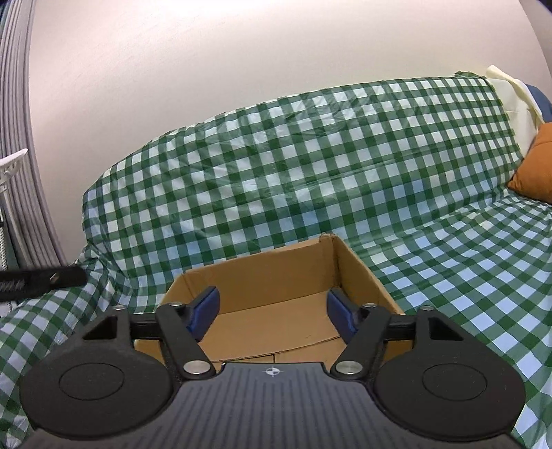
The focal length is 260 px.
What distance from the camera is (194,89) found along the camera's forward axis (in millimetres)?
735

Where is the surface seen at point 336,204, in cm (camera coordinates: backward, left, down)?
(-62.2, -15.8, -6.7)

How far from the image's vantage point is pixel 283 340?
1.196ft

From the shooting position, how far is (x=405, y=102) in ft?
1.990

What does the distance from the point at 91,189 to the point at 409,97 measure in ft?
3.306

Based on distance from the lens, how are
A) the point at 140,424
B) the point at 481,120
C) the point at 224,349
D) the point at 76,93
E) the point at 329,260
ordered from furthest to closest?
the point at 76,93, the point at 481,120, the point at 329,260, the point at 224,349, the point at 140,424

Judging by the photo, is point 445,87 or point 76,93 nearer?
point 445,87

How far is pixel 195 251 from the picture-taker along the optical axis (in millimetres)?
645

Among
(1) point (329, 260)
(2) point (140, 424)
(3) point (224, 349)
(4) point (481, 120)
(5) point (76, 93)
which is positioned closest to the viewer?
(2) point (140, 424)

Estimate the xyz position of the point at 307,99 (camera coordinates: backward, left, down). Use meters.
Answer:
(-0.629, -0.093, -0.355)

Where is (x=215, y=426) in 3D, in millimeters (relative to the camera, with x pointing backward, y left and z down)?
(-37, 11, 36)

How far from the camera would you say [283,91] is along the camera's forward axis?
73.7 centimetres

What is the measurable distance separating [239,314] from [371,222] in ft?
1.288

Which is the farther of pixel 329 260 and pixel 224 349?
pixel 329 260

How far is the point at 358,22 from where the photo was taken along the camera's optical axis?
0.657m

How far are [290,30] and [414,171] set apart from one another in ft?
2.001

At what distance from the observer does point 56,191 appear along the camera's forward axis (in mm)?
830

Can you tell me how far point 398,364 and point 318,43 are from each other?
36.48 inches

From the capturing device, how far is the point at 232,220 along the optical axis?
0.638 meters

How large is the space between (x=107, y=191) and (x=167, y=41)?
57.3 centimetres

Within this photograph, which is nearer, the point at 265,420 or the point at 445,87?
the point at 265,420

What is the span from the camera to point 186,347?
65 millimetres

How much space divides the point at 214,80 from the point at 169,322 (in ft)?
2.781
